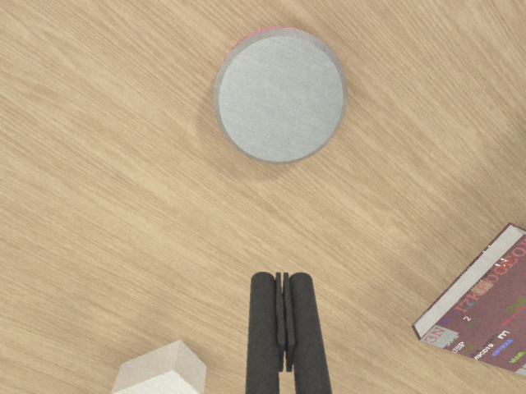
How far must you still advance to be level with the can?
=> Approx. 0.124 m
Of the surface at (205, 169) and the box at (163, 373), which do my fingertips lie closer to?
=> The surface at (205, 169)
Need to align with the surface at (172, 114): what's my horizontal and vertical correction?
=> 0.073 m left and 0.017 m up
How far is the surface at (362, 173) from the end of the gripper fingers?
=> Approx. 0.179 m
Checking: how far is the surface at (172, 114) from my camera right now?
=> Approx. 0.249 m
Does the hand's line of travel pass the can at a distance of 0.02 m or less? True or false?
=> False
